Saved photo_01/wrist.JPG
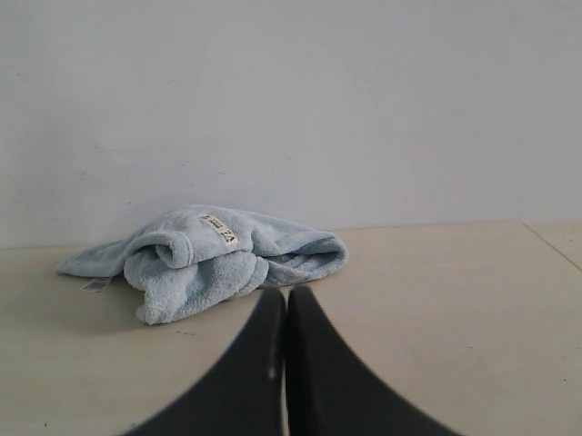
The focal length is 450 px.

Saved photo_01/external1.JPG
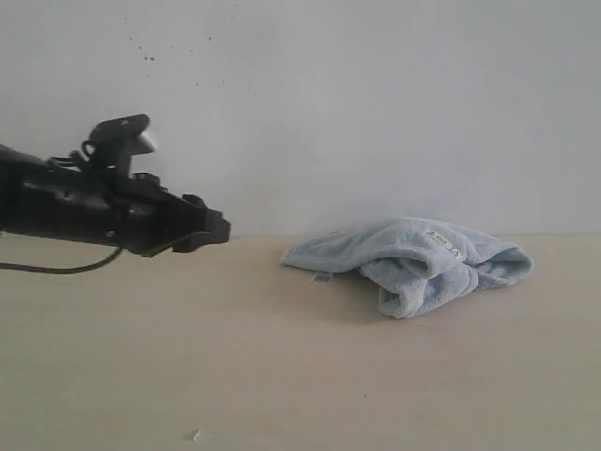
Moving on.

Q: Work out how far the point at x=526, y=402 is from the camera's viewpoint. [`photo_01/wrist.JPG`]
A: 37.6 centimeters.
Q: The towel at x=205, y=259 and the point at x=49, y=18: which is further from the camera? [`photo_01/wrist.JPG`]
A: The point at x=49, y=18.
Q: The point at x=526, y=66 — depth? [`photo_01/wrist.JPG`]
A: 61.0 centimeters.
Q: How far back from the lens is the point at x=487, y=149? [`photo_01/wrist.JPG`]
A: 65.6 centimeters.
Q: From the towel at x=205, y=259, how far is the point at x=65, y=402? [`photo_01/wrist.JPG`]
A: 17.7 centimeters.
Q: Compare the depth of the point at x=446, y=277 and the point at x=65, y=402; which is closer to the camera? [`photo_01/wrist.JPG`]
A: The point at x=65, y=402.
